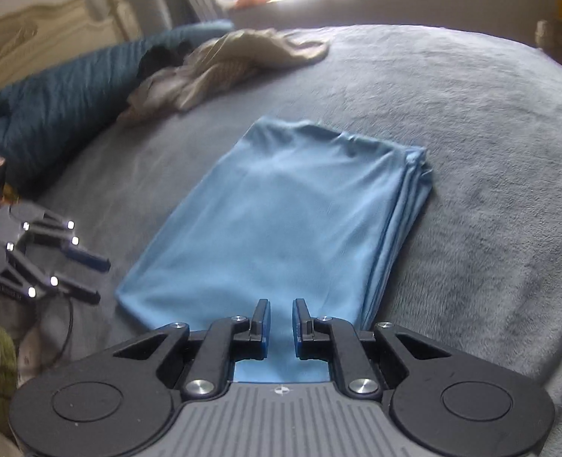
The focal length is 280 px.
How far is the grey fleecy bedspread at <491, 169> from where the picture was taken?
Somewhere near 24.1cm.

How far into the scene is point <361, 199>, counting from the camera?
25.1cm, roughly.

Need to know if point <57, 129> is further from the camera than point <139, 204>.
yes

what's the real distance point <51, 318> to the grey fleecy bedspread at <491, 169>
It comes to 60.2cm.

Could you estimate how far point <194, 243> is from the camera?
I'd say 28.0cm.

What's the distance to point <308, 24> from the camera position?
Its depth is about 139.0cm.

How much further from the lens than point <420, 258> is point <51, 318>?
Estimated 8.3cm.

